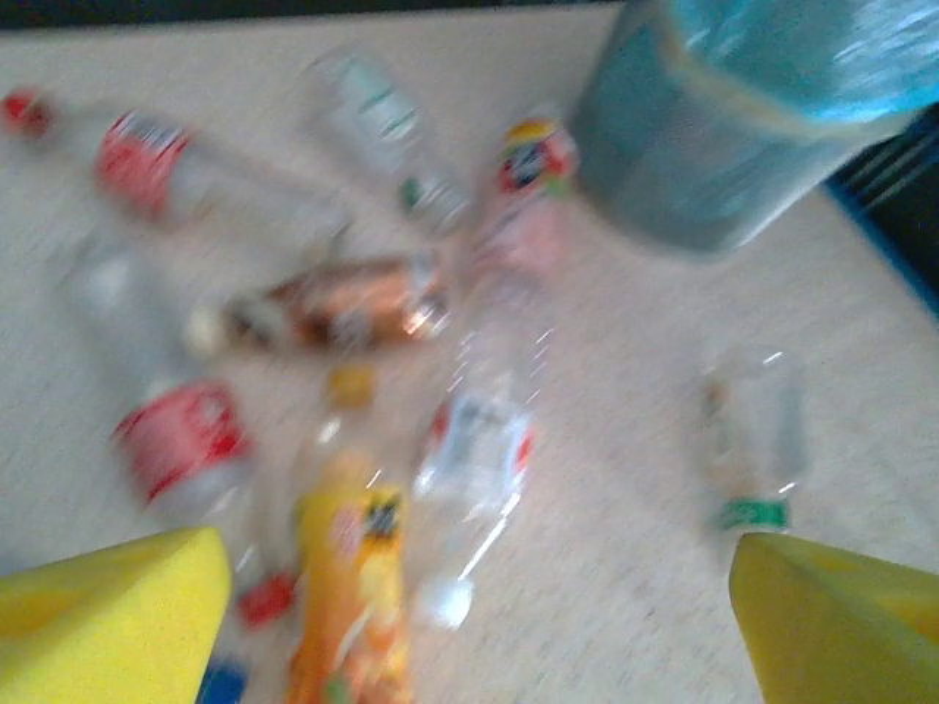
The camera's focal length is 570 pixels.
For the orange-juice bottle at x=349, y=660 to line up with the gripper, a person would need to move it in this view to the right.
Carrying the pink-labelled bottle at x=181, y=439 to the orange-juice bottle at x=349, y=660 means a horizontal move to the right in the frame.
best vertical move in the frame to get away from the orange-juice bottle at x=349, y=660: up
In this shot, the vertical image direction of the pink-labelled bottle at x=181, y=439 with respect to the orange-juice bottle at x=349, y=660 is up.
